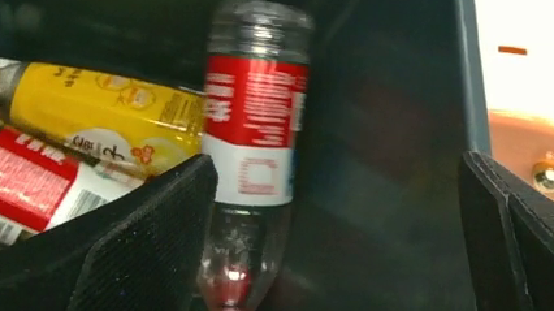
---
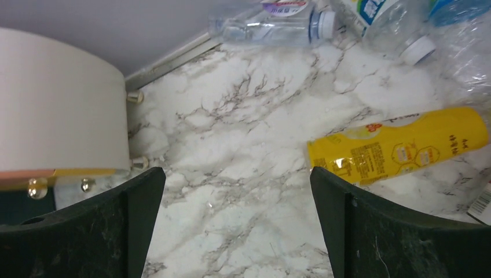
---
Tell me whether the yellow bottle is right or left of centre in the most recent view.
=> Right
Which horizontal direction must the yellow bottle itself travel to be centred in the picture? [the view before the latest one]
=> Right
